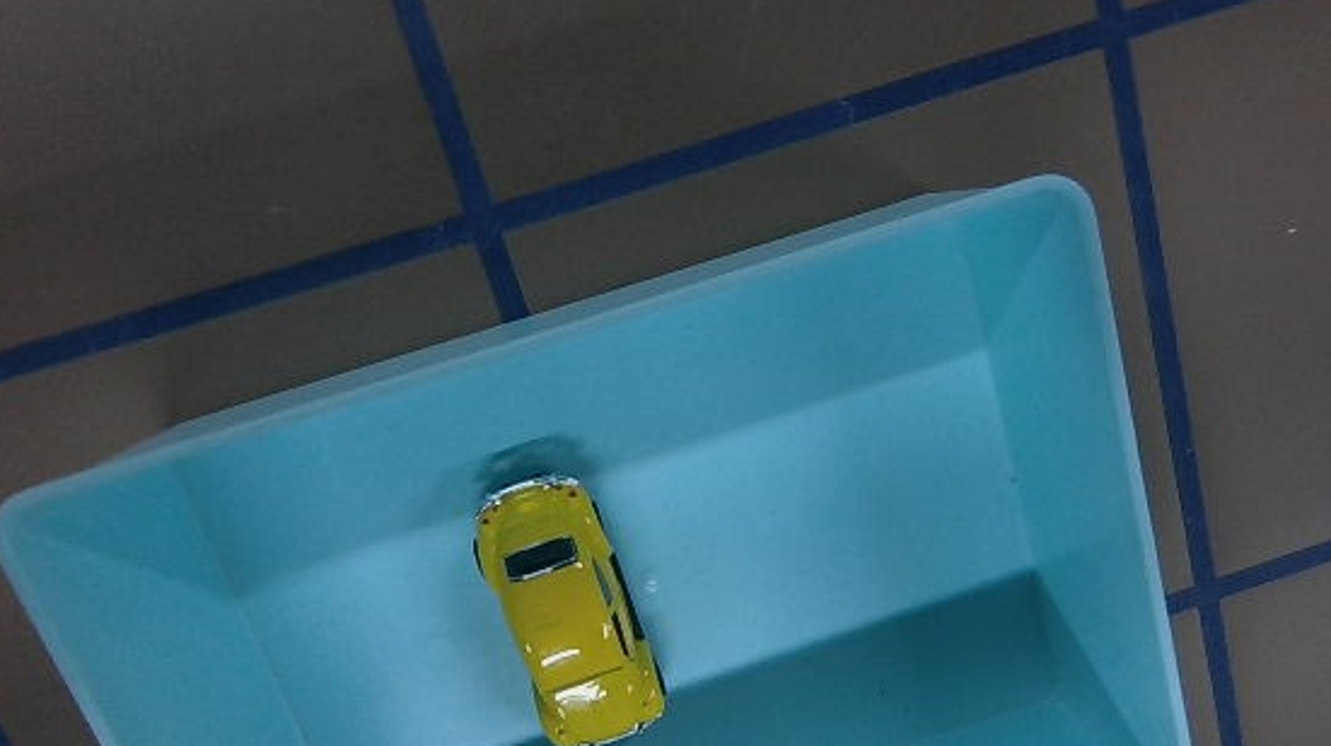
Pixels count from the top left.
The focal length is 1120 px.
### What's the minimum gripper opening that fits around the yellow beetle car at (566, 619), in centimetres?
Just about 4.6 centimetres.

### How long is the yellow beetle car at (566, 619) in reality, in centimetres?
Probably 10.7 centimetres.

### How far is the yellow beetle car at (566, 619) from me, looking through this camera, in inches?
Its depth is about 15.8 inches.

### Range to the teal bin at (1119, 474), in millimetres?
Roughly 354 millimetres.

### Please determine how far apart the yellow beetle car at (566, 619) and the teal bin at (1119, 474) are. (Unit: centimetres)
They're about 19.5 centimetres apart.

